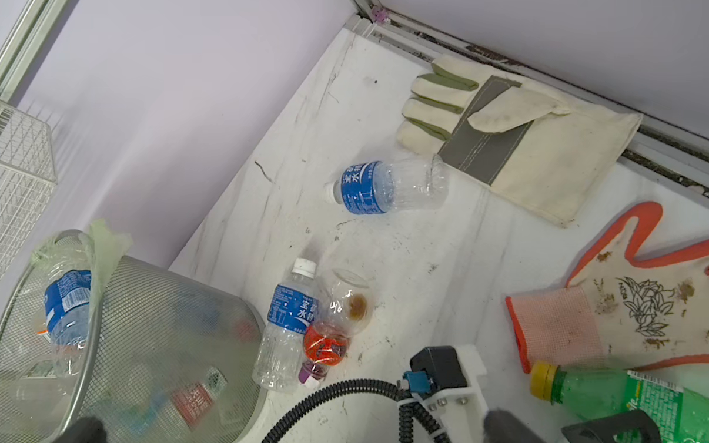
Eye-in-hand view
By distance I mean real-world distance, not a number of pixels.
What distance is there between the spot at pixel (2, 136) and the spot at pixel (321, 98)? Roughly 48.4 centimeters
What is the depth value of the spot at pixel (503, 429)? Roughly 9.3 centimeters
distance from camera to the spot at pixel (116, 105)? Roughly 55.8 centimeters
What depth does the camera see the spot at pixel (185, 55) at? Roughly 58.3 centimeters
Camera-to-spot at pixel (321, 98) range? Roughly 68.2 centimeters
Tell me how far into the scene the spot at pixel (388, 336) sits, measured from the camera. Roughly 50.3 centimeters
